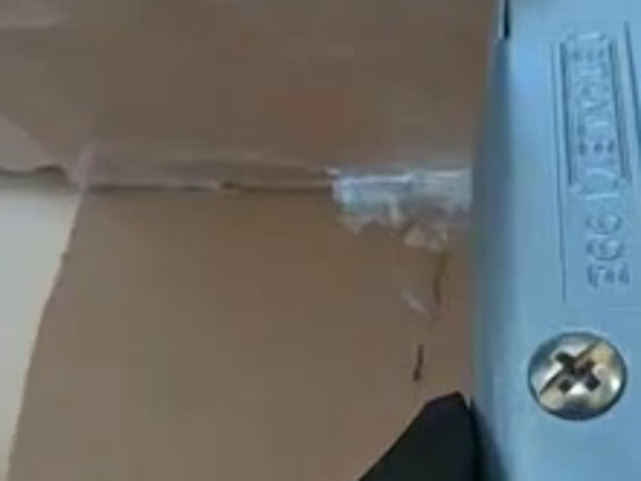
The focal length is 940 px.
Input: Who's closer to the camera, the spot at [627, 137] or the spot at [276, 166]?
Output: Should be the spot at [627, 137].
Input: Let me know the depth of the spot at [114, 467].
Output: It's roughly 9.5 in from the lens.
Input: How far from the camera would you say the grey utility knife is?
Output: The camera is 3.7 in from the grey utility knife.
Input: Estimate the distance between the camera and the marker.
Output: The camera can't see the marker from here.
